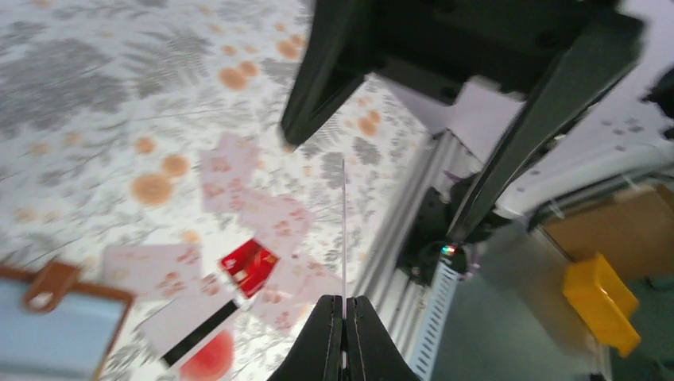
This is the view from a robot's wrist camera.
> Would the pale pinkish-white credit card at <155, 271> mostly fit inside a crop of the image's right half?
no
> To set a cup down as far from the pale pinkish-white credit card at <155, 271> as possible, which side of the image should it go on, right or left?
right
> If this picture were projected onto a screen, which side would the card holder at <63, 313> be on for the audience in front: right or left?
left
